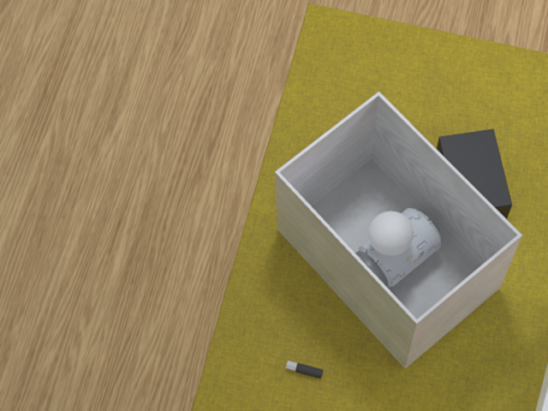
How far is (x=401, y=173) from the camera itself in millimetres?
2034

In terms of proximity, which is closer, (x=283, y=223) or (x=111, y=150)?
(x=283, y=223)

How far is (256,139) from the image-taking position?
10.168 feet

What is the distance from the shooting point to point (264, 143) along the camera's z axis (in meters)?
3.094

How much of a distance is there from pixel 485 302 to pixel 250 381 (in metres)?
0.383

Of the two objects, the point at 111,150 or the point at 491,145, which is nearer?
the point at 491,145

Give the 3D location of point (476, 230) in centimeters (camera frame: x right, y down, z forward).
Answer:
(30.2, 3.8, 192.8)

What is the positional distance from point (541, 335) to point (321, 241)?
0.381m

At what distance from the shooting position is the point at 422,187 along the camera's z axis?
199.8 cm

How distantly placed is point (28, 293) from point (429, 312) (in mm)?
1418

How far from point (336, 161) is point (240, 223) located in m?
1.040

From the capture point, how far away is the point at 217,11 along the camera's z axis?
10.637ft

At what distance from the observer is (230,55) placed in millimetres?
3192

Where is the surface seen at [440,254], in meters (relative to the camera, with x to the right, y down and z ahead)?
(0.262, 0.077, 2.033)

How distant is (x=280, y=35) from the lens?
10.534 feet

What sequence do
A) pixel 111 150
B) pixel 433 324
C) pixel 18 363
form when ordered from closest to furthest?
pixel 433 324 < pixel 18 363 < pixel 111 150

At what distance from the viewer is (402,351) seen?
1.911 meters
